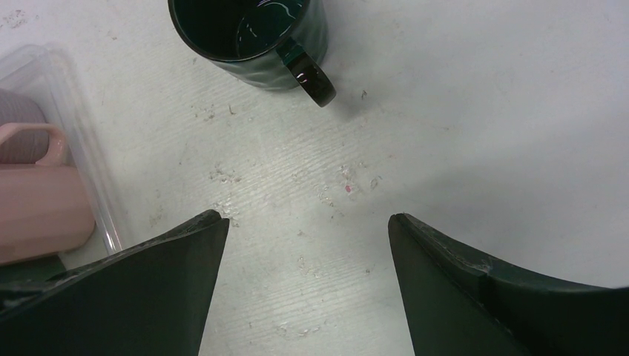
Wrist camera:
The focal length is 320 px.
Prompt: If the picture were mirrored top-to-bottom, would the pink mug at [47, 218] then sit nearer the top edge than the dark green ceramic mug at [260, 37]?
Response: Yes.

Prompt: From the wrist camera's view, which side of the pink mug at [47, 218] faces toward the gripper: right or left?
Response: Right.

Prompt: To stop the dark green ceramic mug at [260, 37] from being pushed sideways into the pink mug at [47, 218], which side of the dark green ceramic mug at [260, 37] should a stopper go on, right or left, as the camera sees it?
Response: Left.

